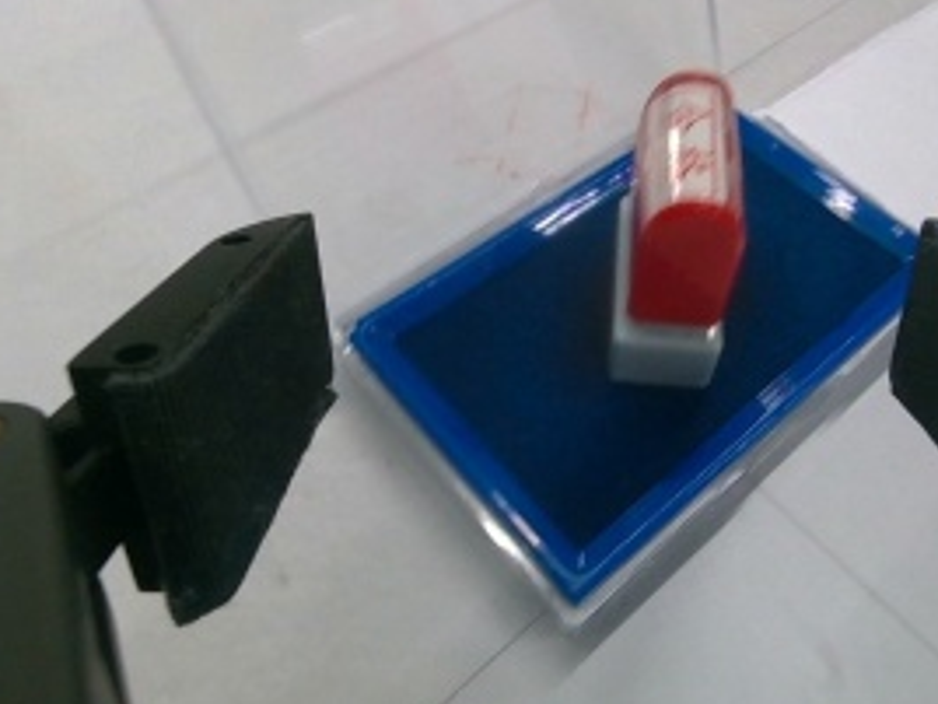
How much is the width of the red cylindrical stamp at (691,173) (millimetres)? About 19 millimetres.
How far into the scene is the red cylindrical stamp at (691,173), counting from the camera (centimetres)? It's 13.9 centimetres away.
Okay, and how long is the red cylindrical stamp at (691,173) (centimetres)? Roughly 5.1 centimetres at its longest.
